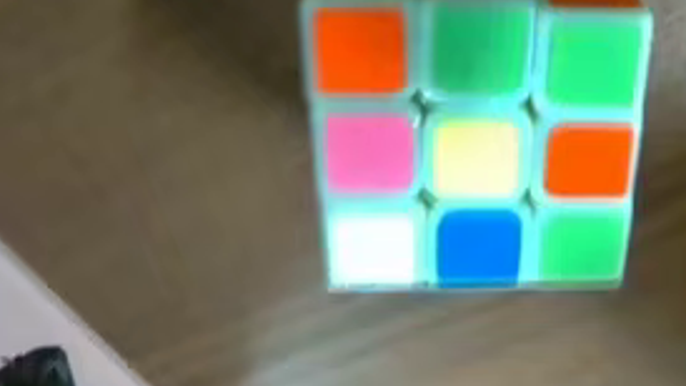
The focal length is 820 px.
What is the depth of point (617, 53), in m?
0.131
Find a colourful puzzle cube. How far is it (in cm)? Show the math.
Location: (479, 21)
Endpoints: (312, 103), (643, 99)
Apparent span = √((643 - 312)² + (103 - 99)²) = 331 px
Physical span ≈ 5.5 cm
Depth = focal length · physical span / apparent span = 820 · 5.5 / 331 = 13.6 cm
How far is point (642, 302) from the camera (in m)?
0.227
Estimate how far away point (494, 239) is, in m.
0.147
